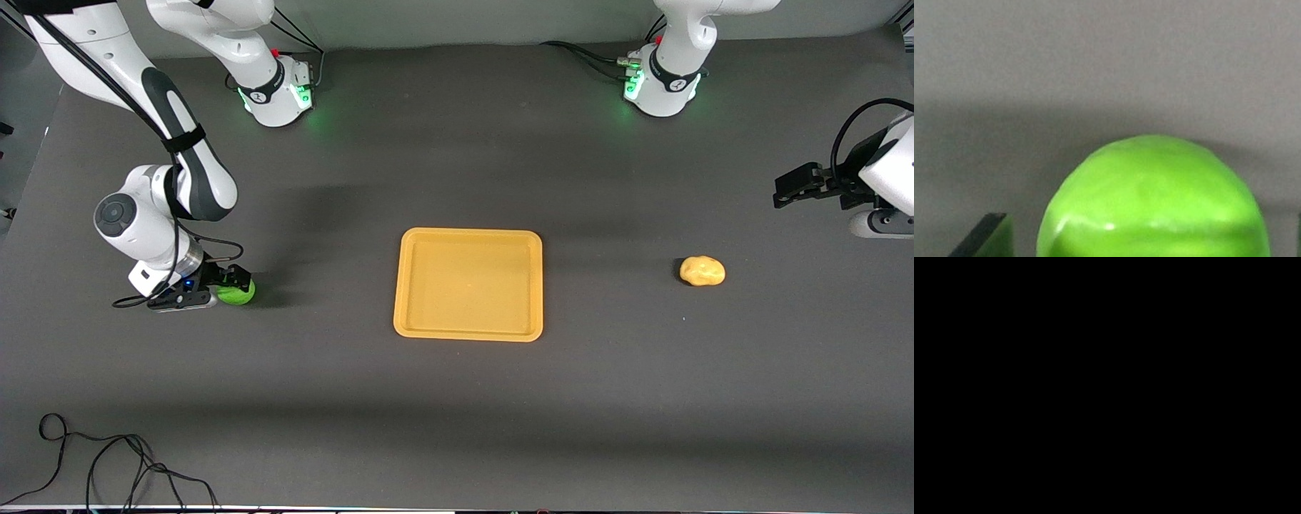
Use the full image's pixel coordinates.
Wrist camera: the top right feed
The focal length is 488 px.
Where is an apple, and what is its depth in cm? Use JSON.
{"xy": [1153, 246], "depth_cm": 14.3}
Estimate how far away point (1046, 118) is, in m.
0.21
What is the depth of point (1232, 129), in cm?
21.0
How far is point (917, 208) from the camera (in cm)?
21.1
